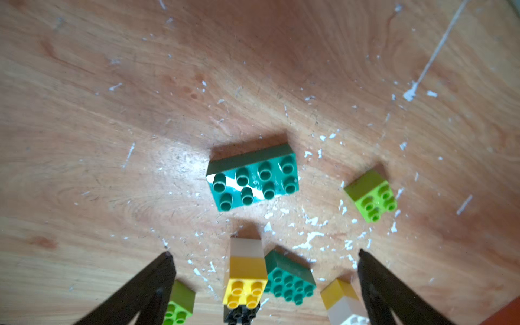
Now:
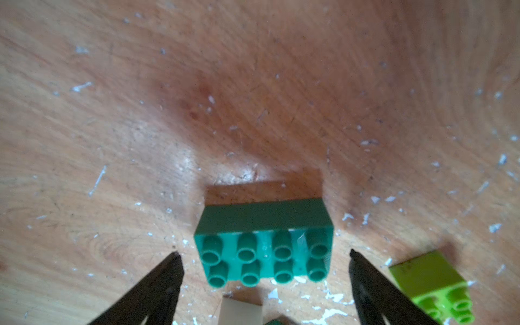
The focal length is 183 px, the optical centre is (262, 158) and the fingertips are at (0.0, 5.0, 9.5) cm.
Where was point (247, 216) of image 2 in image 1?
[239, 159]
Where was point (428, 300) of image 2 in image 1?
[367, 200]
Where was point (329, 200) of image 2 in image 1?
[292, 143]
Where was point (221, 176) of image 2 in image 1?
[217, 137]
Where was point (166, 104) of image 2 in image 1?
[174, 90]
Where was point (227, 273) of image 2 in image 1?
[231, 200]
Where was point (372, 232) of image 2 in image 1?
[326, 163]
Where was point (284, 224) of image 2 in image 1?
[264, 158]
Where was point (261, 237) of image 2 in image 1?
[250, 169]
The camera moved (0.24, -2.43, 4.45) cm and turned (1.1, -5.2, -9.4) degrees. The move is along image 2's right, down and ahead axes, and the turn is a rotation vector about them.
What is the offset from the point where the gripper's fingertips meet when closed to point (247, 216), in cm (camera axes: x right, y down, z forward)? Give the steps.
Match in image 1: (239, 159)
Lens distortion: small, but non-square pixels can throw off triangulation
Depth by eye: about 9.1 cm
Right of the camera: about -0.7 cm
Down from the camera: about 2.7 cm
From the fingertips = (right, down, depth) - fingertips = (-0.7, 2.7, 9.1) - (0.0, 5.0, 9.5) = (-0.7, -2.3, -0.4) cm
Between the fingers? no
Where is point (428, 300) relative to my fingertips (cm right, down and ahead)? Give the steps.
Match in image 1: (367, 200)
Lens distortion: small
Without the rotation = (367, 200) rotated by (-1.1, 5.2, 9.4) degrees = (382, 225)
Shift in y = 225 - 300 = -75 px
Pixels from centre = 225 - 158 = 67 px
Depth = (focal length * move down - pixels from centre * move ahead) / shift = (183 * (-2.43) - 67 * 4.45) / (-75) = (-444.69 - 298.15) / (-75) = -742.84 / (-75) = 9.9 cm
Right of the camera: about 9.0 cm
Down from the camera: about 7.3 cm
From the fingertips = (right, down, depth) - fingertips = (9.0, 7.3, 9.9) - (0.0, 5.0, 9.5) = (9.0, 2.3, 0.4) cm
Between the fingers? no
